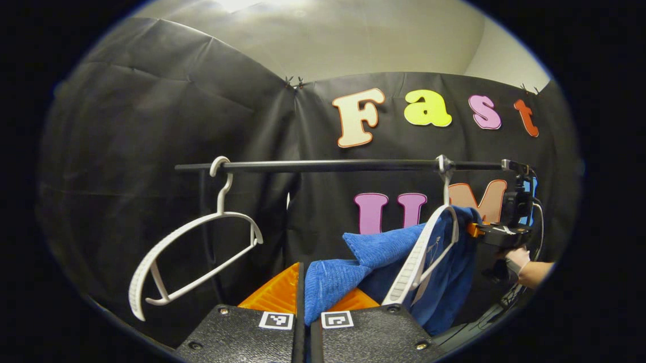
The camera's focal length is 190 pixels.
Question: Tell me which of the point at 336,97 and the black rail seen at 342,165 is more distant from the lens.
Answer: It's the point at 336,97.

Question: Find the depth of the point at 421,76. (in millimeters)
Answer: Roughly 680 millimeters from the viewpoint.

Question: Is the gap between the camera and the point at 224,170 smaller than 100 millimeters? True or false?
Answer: False

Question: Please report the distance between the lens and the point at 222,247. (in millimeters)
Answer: Approximately 467 millimeters.

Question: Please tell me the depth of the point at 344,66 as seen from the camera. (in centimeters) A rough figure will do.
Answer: Depth: 103 centimeters.

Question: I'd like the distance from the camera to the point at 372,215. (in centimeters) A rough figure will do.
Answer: Estimated at 72 centimeters.

